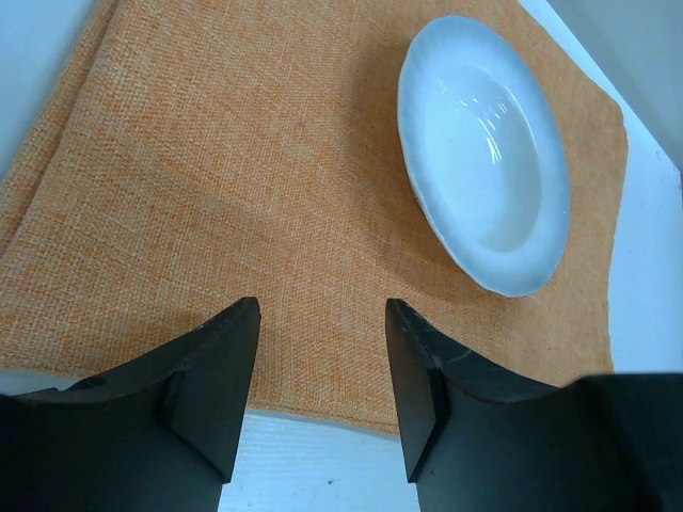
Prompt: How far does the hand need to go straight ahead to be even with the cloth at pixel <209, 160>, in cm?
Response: ~7.0 centimetres

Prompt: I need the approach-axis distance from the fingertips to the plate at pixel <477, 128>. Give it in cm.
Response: ~18.4 centimetres

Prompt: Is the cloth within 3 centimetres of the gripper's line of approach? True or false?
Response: false

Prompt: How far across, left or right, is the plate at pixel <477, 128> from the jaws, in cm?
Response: 10.3 centimetres right

